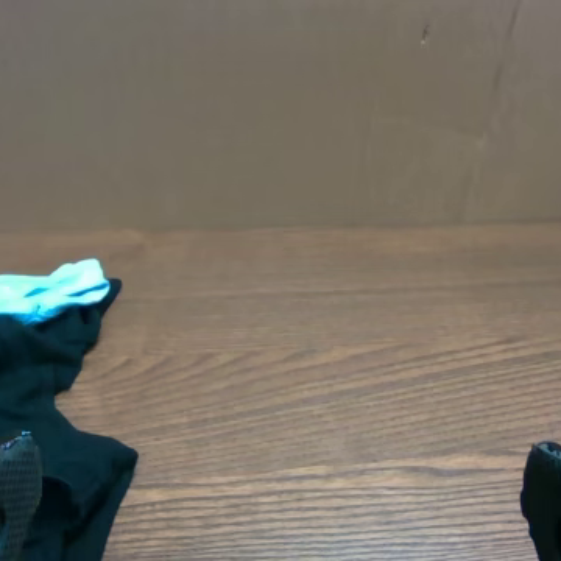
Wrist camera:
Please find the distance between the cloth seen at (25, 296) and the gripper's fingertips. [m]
0.364
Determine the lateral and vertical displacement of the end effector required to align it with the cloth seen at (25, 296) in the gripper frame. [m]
left by 0.204 and down by 0.112
